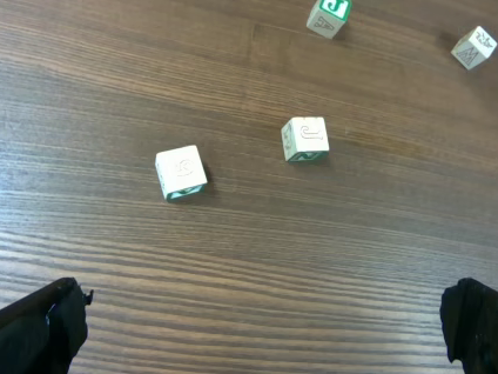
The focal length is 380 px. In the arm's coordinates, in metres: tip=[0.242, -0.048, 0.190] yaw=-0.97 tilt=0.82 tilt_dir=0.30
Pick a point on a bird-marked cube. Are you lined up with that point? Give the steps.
Bird-marked cube: pixel (329, 15)
Going straight down, the gripper lands at: (186, 289)
Offset right in the image ≈ 0.111 m
Offset up in the image ≈ 0.250 m
Image right, in the arm's axes = (cos(yaw), sin(yaw)) = (cos(-0.97), sin(-0.97)) = (0.565, -0.825)
Image up, in the arm's axes = (-sin(yaw), cos(yaw)) = (0.825, 0.565)
Move = offset right · image right + offset up · image up = 0.111 · (0.565, -0.825) + 0.250 · (0.825, 0.565) = (0.269, 0.050) m
Goal = tip + move = (0.242, -0.048) + (0.269, 0.050) = (0.511, 0.002) m
Distance to move = √(0.269² + 0.050²) = 0.274 m
Lined up (within 0.02 m)? 0.274 ≥ 0.02, so no
